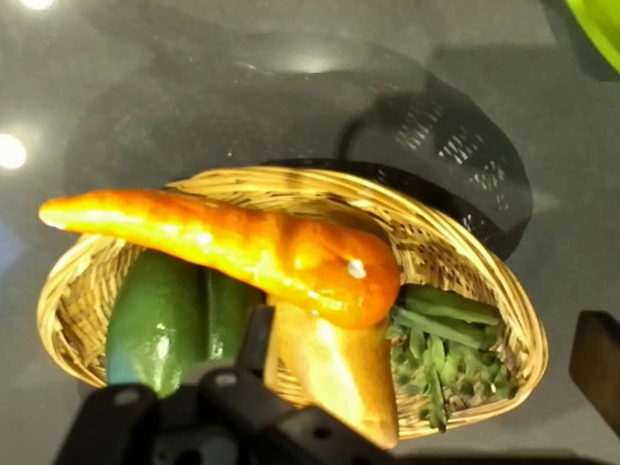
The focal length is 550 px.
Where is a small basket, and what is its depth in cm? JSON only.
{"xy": [437, 237], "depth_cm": 22.6}
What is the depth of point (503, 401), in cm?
26.1
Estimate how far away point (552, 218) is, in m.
0.280
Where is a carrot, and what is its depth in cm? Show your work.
Pixel: (320, 263)
Edges: (97, 190), (396, 294)
Span in pixels = sqrt((396 - 97)^2 + (294 - 190)^2) = 317 px
Physical span ≈ 12.1 cm
Depth = focal length * physical span / span in pixels = 550 * 12.1 / 317 = 21.0 cm
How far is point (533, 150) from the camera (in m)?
0.260
